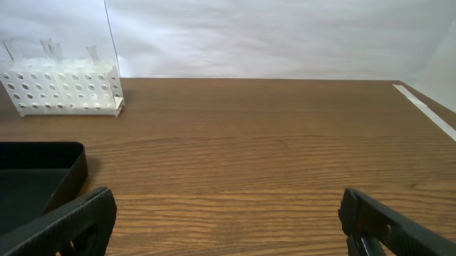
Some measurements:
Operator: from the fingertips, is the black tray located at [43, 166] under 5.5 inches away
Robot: No.
